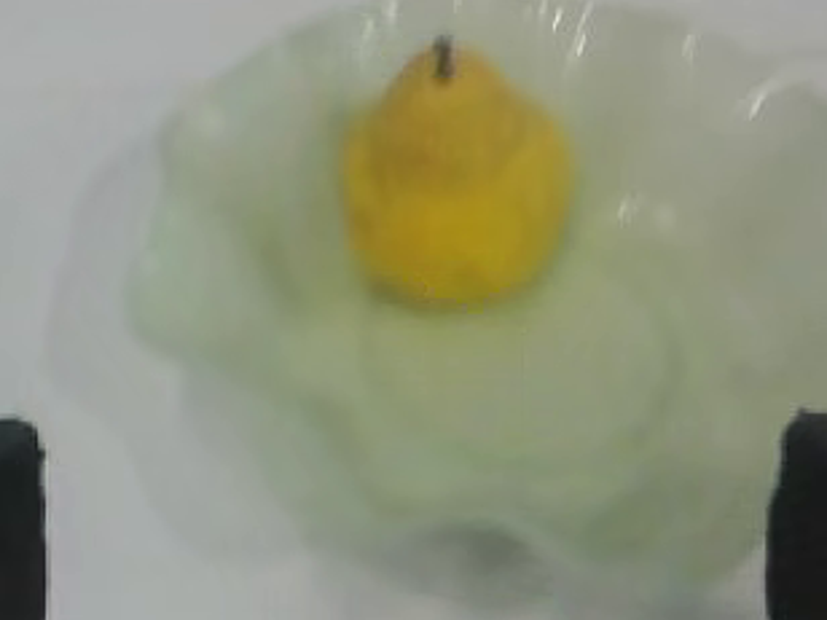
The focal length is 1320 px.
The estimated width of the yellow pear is 7 cm.
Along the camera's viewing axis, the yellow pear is 36 cm out.
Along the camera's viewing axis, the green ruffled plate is 42 cm out.
